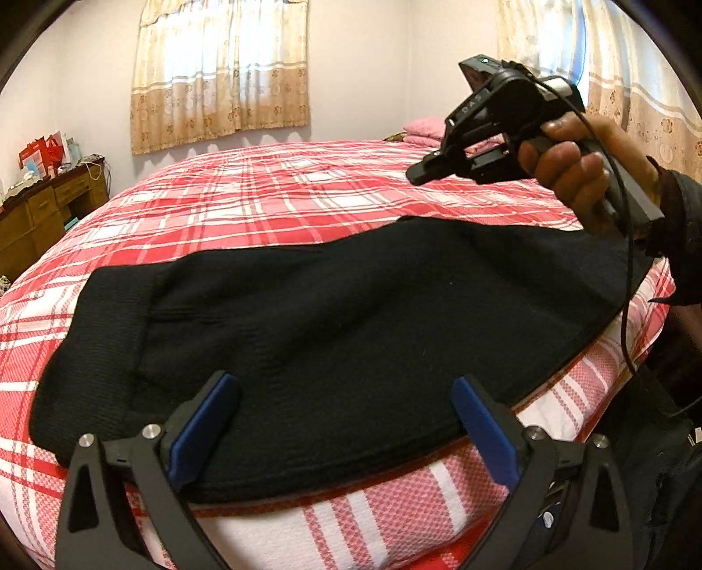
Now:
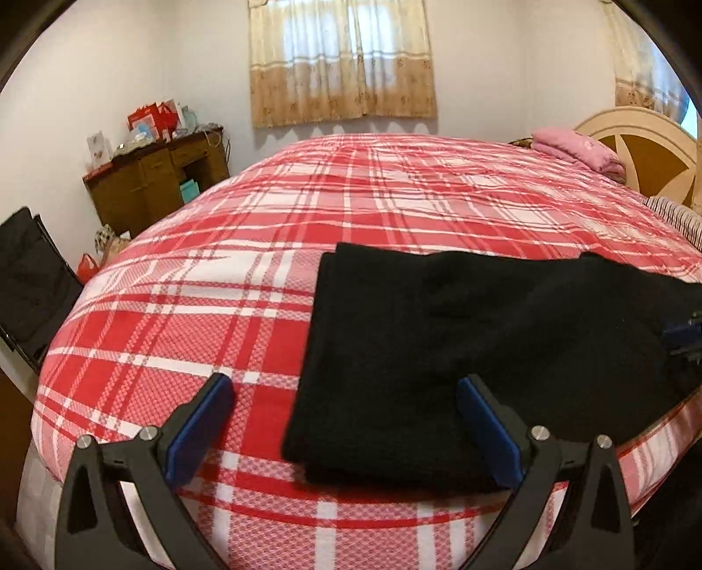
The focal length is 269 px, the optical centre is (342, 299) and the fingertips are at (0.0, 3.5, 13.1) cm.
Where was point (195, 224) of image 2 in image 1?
[44, 267]
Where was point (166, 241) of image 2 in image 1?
[23, 287]
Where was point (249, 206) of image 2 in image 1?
[83, 243]
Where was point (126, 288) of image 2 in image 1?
out of view
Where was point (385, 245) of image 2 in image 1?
[165, 259]
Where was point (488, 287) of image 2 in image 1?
[224, 281]
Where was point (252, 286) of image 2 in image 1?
[56, 315]
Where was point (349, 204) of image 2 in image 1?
[164, 225]
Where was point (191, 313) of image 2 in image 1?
[22, 345]
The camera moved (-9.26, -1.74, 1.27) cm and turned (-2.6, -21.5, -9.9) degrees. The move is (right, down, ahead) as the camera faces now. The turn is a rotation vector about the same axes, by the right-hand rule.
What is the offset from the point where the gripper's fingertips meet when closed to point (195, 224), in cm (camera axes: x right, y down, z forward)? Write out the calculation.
Same point in image 1: (44, 267)
Lens distortion: too large to triangulate
Depth ≈ 25.8 cm
Right of the camera ≈ -16.2 cm
Down from the camera ≈ -8.3 cm
From the fingertips = (right, down, depth) - fingertips = (-16.2, -8.3, 25.8) - (0.0, 3.5, 13.1) = (-16.2, -11.8, 12.7) cm
Between the fingers? no
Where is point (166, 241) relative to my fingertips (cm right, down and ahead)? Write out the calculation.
Same point in image 1: (23, 287)
Lens distortion: too large to triangulate
Depth ≈ 23.2 cm
Right of the camera ≈ -18.3 cm
Down from the camera ≈ -6.0 cm
From the fingertips = (right, down, depth) - fingertips = (-18.3, -6.0, 23.2) - (0.0, 3.5, 13.1) = (-18.3, -9.5, 10.1) cm
Between the fingers? no
